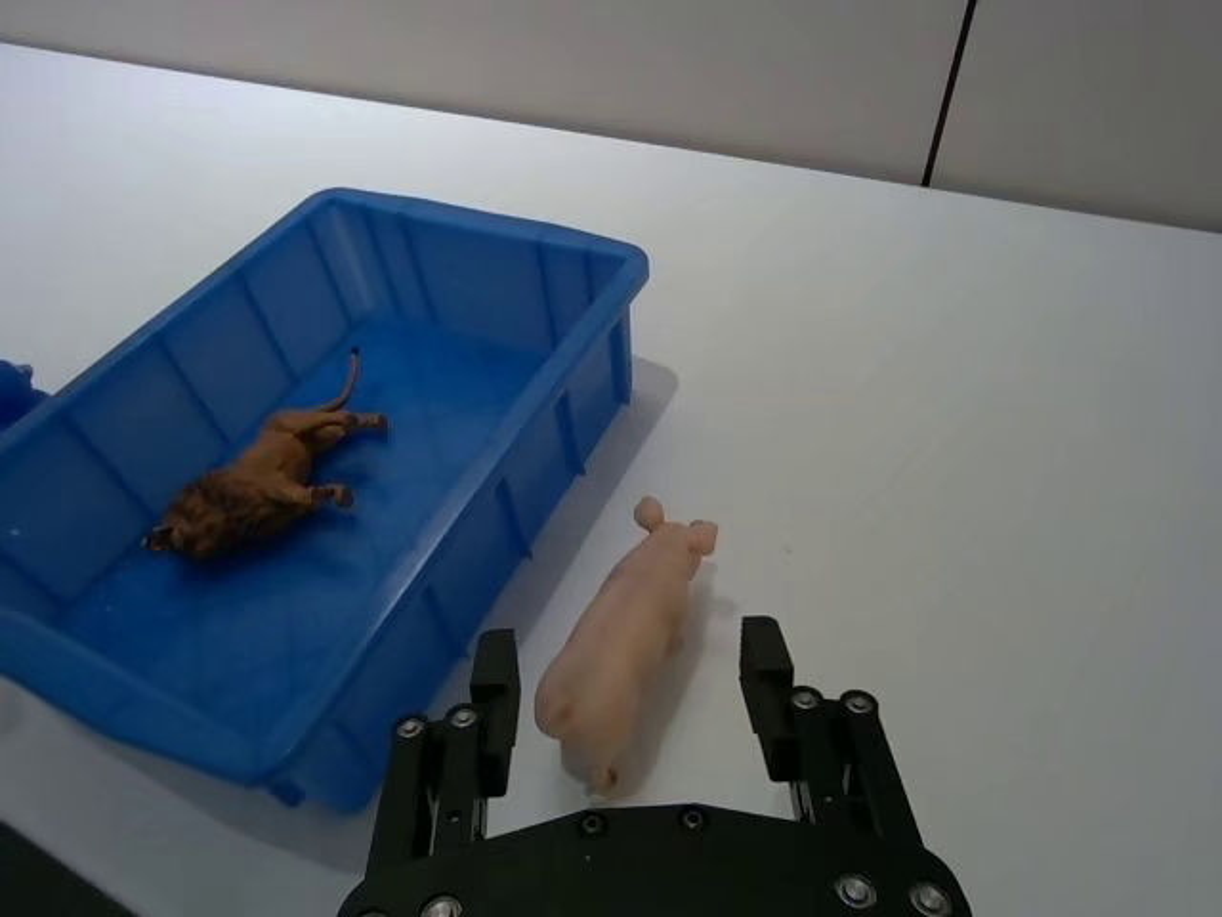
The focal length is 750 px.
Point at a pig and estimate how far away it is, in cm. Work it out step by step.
Position in the image: (621, 640)
Edge pixels: (567, 758), (675, 520)
Size in pixels = √((675 - 567)² + (758 - 520)²) = 261 px
True size ≈ 8.4 cm
Depth = focal length × true size / size in pixels = 750 × 8.4 / 261 = 24.1 cm
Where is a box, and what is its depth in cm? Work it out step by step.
Position in the image: (575, 258)
Edge pixels: (126, 338), (508, 582)
Size in pixels = √((508 - 126)² + (582 - 338)²) = 453 px
True size ≈ 18.1 cm
Depth = focal length × true size / size in pixels = 750 × 18.1 / 453 = 30.0 cm
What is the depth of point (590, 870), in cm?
10.4
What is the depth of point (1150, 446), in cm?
31.7
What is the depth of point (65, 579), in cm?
29.3
